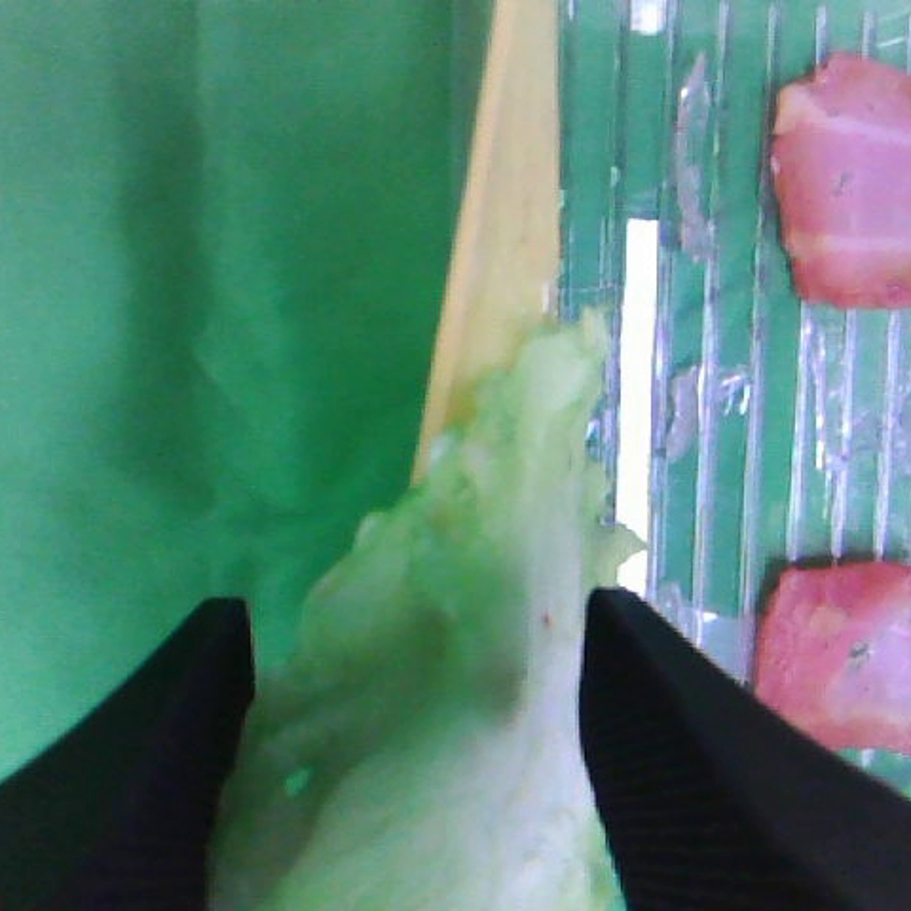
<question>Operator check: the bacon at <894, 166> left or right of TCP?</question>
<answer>right</answer>
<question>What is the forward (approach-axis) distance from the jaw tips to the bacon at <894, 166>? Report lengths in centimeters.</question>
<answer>9.6</answer>
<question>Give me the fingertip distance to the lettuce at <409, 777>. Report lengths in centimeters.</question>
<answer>1.5</answer>
